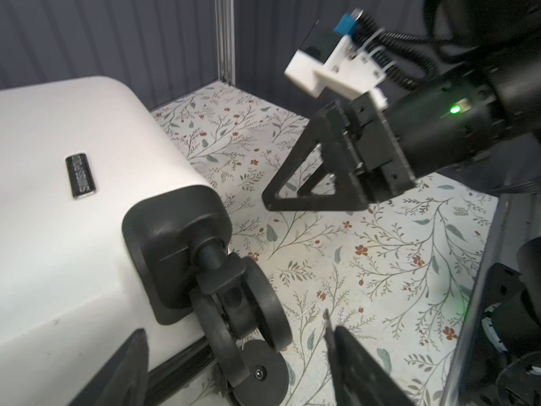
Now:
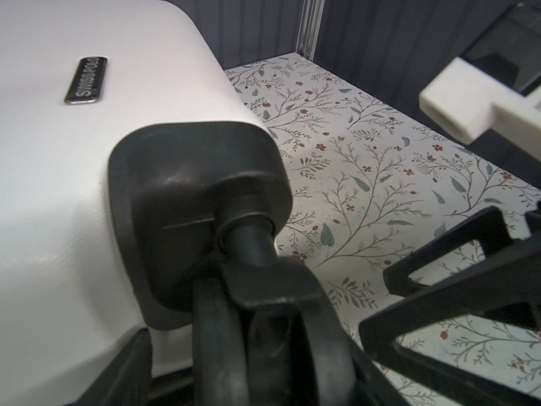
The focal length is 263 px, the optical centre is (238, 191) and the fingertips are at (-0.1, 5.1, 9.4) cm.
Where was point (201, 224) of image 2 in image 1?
[181, 252]
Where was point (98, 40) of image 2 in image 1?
[66, 133]
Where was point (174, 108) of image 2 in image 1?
[148, 184]
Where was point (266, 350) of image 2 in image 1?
[235, 306]
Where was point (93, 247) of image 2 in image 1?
[130, 281]
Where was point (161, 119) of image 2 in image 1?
[143, 195]
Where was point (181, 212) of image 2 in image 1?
[169, 248]
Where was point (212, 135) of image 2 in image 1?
[176, 198]
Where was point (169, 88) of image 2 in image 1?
[139, 170]
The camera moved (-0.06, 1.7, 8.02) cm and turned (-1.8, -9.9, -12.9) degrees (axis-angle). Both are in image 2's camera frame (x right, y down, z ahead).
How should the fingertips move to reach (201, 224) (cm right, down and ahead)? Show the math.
Same point in image 1: (181, 252)
Lens distortion: small, but non-square pixels can throw off triangulation
Depth by eye ≈ 9.6 cm
Right of the camera = (x − centre x) × depth / focal length = (201 − 238) × 9.6 / 263 = -1.4 cm
Down from the camera = (y − centre y) × depth / focal length = (224 − 191) × 9.6 / 263 = 1.2 cm
Offset = (right, down, depth) − fingertips = (-1.4, 1.2, 9.6) − (-0.1, 5.1, 9.4) = (-1.3, -3.9, 0.2) cm
Is that point where the fingertips would close? no
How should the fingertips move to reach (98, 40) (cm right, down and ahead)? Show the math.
Same point in image 1: (66, 133)
Lens distortion: small, but non-square pixels can throw off triangulation
Depth by eye ≈ 17.7 cm
Right of the camera ≈ -9.4 cm
Down from the camera ≈ -9.5 cm
Offset = (right, down, depth) − fingertips = (-9.4, -9.5, 17.7) − (-0.1, 5.1, 9.4) = (-9.3, -14.6, 8.3) cm
Is that point where the fingertips would close? no
